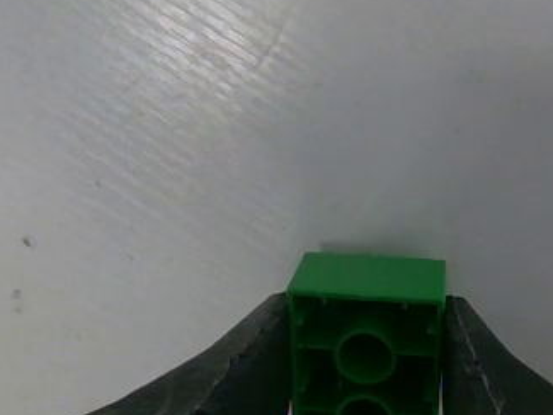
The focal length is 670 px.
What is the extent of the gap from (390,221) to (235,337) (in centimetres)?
4.5

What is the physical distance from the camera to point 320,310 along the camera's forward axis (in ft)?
0.447

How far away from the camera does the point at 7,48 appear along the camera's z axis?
0.501 feet

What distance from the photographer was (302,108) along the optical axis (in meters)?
0.141

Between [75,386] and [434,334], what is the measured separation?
0.322ft

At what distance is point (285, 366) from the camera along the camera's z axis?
132 millimetres

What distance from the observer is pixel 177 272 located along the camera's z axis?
6.33 inches

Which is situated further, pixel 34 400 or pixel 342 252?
pixel 34 400

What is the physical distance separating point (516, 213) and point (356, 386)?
0.050 metres

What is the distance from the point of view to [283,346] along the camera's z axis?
130 mm

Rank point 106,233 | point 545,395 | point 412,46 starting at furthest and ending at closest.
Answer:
point 106,233 > point 412,46 > point 545,395

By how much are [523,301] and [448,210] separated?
1.08 inches

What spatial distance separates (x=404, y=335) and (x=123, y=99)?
7.7cm

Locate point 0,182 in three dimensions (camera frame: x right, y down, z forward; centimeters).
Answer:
(-6.2, -0.5, 16.4)

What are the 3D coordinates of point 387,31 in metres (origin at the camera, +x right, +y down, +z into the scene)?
(0.022, -0.035, 0.131)

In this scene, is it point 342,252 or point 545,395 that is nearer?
point 545,395

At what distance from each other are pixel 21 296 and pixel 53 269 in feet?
0.041

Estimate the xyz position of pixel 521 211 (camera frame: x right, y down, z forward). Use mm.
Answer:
(52, 1, 136)

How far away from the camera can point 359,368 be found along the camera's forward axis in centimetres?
13.3

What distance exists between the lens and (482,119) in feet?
0.432

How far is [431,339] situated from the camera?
130 millimetres

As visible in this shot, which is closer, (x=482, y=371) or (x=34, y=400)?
(x=482, y=371)

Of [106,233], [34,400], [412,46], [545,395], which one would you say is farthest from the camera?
[34,400]
